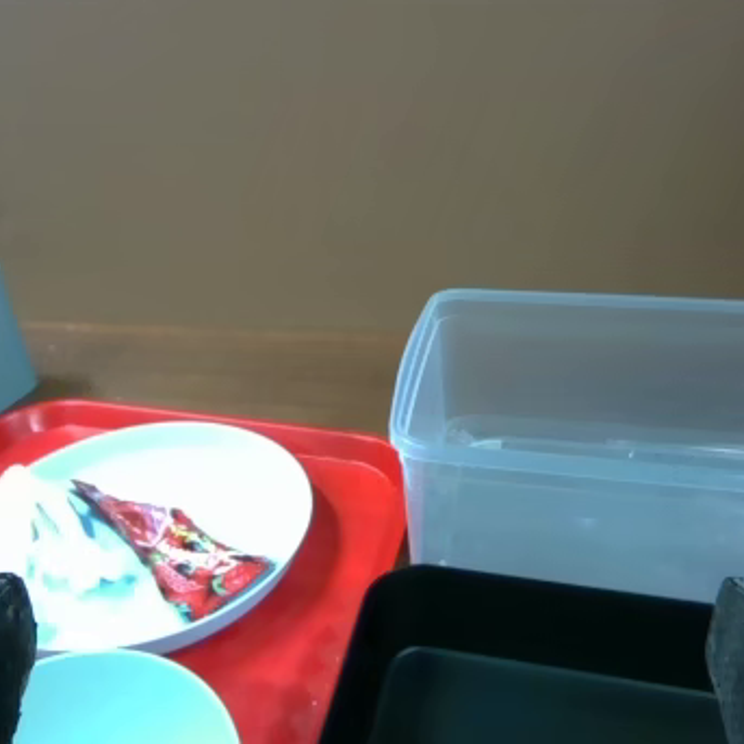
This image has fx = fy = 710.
**My fingers vs the plate at column 207, row 469: how far apart, left to right?**
Just about 103 millimeters left.

**How far must the jaws travel forward to reach the level of the plate at column 207, row 469?**
294 millimeters more.

